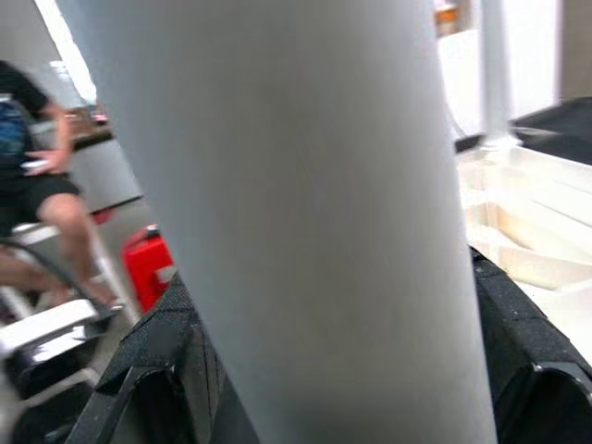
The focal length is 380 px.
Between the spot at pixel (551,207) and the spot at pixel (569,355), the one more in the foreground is the spot at pixel (569,355).
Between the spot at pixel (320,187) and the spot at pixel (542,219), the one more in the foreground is the spot at pixel (320,187).
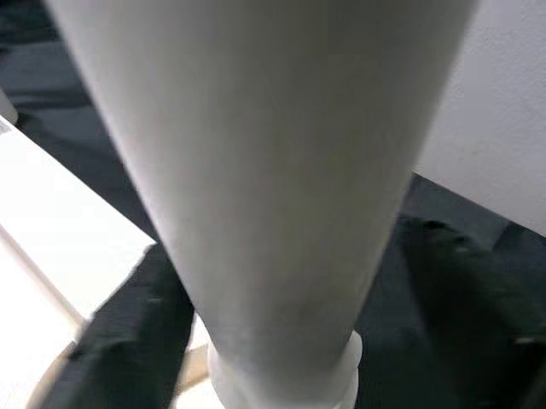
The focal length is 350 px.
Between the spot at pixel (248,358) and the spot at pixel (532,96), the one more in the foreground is the spot at pixel (248,358).
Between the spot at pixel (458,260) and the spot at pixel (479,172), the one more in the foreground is the spot at pixel (458,260).
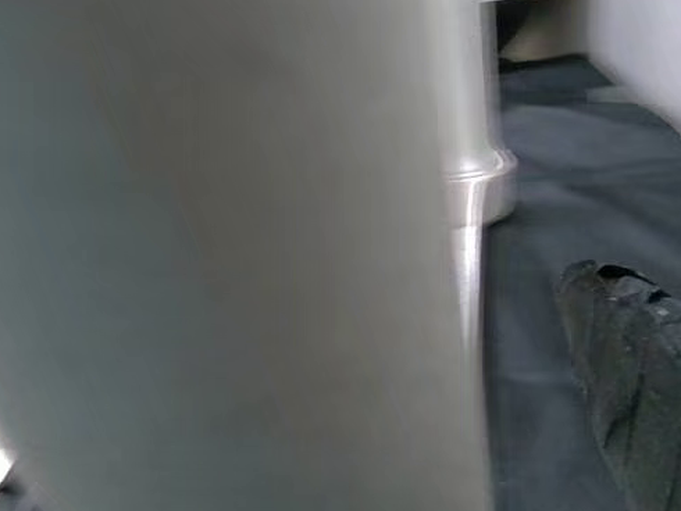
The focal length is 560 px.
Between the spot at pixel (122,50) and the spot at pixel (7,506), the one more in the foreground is the spot at pixel (122,50).
